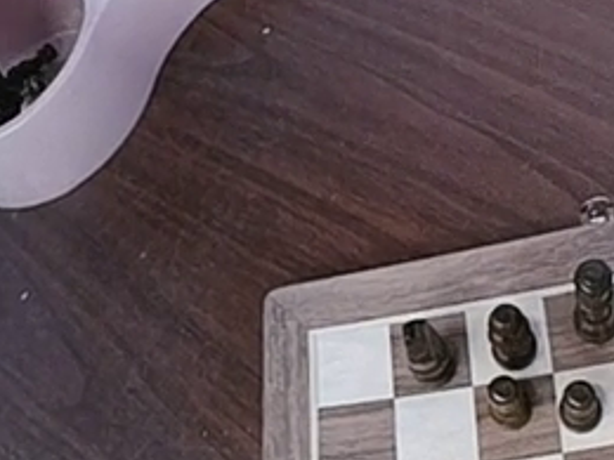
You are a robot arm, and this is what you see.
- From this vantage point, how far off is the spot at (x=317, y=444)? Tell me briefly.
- Looks like 303 mm.
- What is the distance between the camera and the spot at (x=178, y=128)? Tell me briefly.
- Close to 434 mm.
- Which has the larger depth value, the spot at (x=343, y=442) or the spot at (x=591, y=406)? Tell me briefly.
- The farther one is the spot at (x=343, y=442).
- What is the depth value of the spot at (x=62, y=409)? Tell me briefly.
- Depth: 382 mm.
